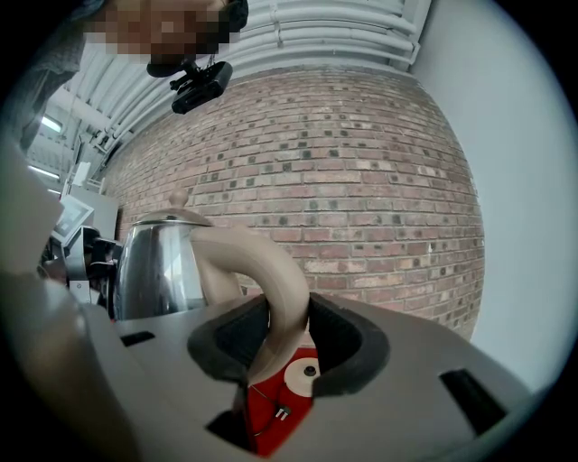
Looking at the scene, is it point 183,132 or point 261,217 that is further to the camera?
point 183,132

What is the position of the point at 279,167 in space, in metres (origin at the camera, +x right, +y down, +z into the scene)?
(-0.042, -0.269, 0.555)

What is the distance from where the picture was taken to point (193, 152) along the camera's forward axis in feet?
2.164

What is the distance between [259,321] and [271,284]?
2.9cm

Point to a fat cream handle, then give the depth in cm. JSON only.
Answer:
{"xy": [276, 290], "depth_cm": 8.9}

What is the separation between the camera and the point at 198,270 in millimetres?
94

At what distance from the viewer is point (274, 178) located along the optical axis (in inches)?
21.77

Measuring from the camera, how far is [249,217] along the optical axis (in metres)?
0.547

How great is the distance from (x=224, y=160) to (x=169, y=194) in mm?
417

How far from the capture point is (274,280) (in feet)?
0.291

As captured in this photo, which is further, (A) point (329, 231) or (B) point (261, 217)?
(B) point (261, 217)

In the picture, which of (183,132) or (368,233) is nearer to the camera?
(368,233)

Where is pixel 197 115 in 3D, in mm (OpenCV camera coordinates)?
(-688, -862, 724)

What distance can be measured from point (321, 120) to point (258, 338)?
2.625 feet

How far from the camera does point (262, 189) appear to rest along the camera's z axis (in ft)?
1.817

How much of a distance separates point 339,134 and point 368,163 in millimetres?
194

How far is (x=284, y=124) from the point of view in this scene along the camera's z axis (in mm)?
582

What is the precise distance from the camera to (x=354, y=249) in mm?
471
